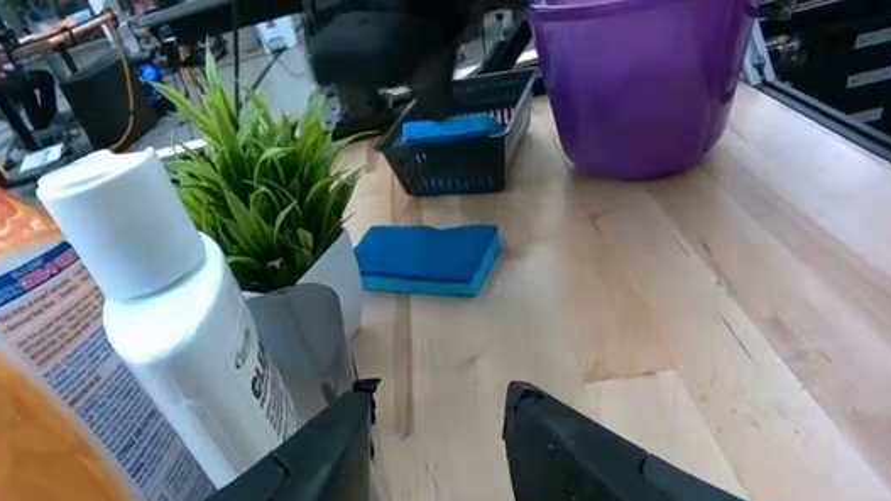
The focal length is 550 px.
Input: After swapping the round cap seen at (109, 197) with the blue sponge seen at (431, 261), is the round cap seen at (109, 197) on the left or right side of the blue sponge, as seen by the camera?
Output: right
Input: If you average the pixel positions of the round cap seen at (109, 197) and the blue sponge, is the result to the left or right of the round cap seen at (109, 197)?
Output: right
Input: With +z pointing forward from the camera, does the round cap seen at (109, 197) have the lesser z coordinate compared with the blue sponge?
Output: yes
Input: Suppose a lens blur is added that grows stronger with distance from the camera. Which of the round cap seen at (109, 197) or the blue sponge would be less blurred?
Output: the round cap
